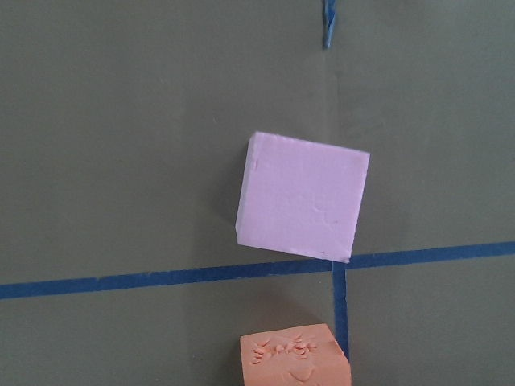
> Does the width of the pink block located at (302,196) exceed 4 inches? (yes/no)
no
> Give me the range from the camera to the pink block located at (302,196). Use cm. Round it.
approx. 20 centimetres
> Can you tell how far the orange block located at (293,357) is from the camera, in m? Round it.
approx. 0.22 metres
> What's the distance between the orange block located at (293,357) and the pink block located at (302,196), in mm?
approx. 97 millimetres
